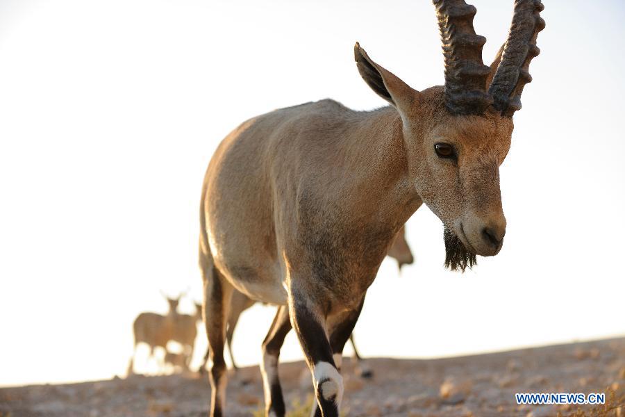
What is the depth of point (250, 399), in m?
9.336
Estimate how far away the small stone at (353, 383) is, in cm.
1051.6
